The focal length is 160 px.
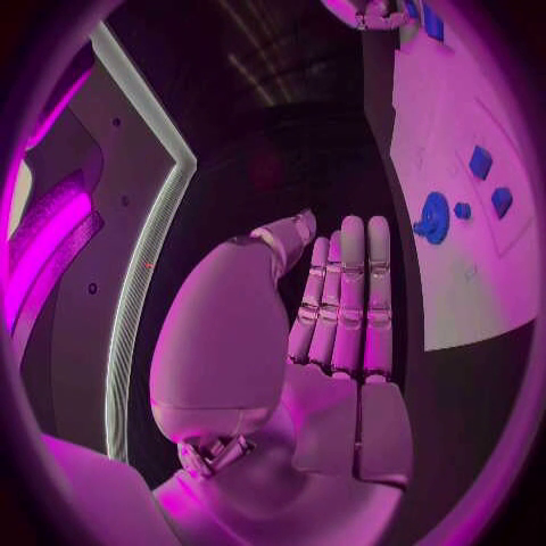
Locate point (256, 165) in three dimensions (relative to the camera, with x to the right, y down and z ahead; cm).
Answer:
(-13.7, -66.2, 106.5)

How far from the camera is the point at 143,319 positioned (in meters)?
1.04

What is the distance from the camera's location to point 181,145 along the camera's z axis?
137.9 centimetres

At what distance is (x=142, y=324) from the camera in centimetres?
102.6

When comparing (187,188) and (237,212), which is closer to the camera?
(237,212)

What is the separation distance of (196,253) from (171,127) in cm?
141.3

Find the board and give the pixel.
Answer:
(455,274)

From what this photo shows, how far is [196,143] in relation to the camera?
147.8 cm

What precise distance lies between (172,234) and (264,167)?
0.94m

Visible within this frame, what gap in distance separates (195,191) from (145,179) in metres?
0.55

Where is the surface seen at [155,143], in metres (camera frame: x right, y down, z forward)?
(-1.256, -1.096, 1.113)

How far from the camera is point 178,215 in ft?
4.21

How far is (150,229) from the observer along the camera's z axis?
114.9 centimetres

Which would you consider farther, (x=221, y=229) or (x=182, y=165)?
(x=182, y=165)

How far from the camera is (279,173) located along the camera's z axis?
0.95 metres

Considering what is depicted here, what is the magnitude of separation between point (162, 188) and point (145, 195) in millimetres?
199

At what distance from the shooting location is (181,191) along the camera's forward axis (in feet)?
4.58

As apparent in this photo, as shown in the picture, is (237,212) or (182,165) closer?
(237,212)

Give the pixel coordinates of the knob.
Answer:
[433, 215]
